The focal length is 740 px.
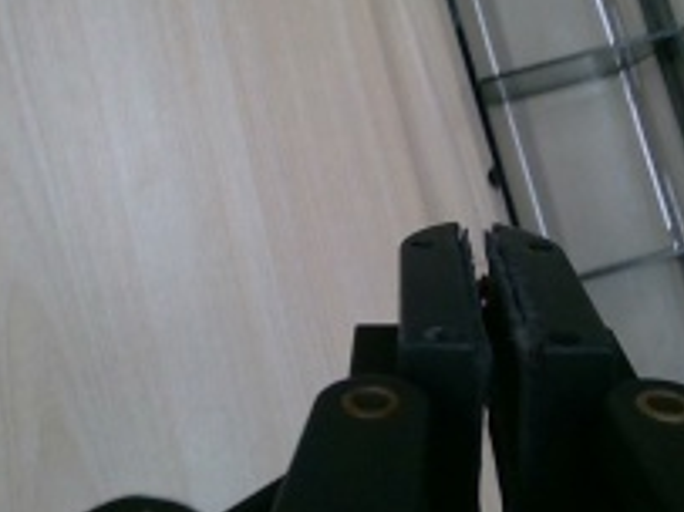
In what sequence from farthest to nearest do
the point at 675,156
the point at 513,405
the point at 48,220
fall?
1. the point at 48,220
2. the point at 675,156
3. the point at 513,405

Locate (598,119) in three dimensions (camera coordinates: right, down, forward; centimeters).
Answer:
(7.9, -4.2, 21.8)

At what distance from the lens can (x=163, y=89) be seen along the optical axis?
0.767 feet

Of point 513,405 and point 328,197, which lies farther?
point 328,197

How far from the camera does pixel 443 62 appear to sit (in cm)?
22.5

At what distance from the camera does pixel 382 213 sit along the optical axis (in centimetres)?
22.4

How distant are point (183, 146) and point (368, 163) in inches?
2.29

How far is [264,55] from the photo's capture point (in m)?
0.231

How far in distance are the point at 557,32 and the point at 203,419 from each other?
160 millimetres

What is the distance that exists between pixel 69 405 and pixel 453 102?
0.488ft

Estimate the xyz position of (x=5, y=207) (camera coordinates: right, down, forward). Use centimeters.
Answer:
(-10.4, -1.5, 23.6)

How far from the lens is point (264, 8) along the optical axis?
0.763ft

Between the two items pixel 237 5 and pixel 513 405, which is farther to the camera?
pixel 237 5

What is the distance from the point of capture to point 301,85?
22.9cm

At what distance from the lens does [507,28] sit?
22.2 centimetres

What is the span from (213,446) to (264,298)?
4.6 cm

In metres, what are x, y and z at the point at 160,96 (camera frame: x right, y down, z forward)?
(-0.057, -0.051, 0.234)

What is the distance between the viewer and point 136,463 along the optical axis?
226mm

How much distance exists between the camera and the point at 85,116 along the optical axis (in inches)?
9.28

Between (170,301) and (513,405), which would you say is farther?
(170,301)

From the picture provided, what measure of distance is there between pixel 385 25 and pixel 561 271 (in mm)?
158

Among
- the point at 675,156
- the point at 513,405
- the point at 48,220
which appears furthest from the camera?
the point at 48,220

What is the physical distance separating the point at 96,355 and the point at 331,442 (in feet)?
0.593
